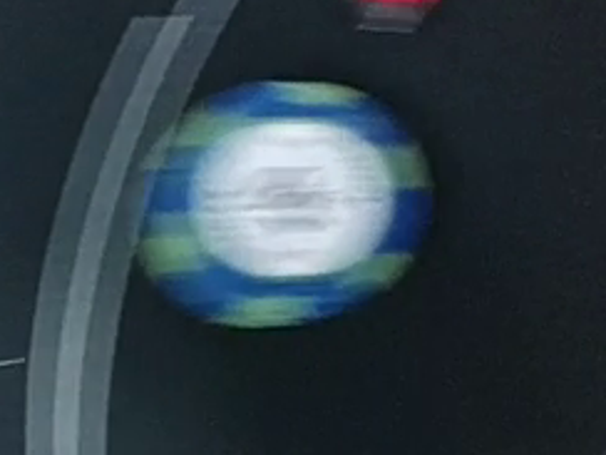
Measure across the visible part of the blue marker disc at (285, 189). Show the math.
Real span ≈ 4.1 cm
Opposite edges: (285, 83), (285, 324)
Span in the image = 324 - 83 = 241 px
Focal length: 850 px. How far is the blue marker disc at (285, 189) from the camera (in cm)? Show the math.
Distance = focal length * real span / span in the image = 850 * 4.1 / 241 = 14.5 cm
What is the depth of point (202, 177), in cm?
14.0
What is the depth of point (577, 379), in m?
0.16
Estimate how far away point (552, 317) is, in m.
0.16
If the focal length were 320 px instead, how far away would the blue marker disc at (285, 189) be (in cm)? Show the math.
Distance = focal length * real span / span in the image = 320 * 4.1 / 241 = 5.4 cm
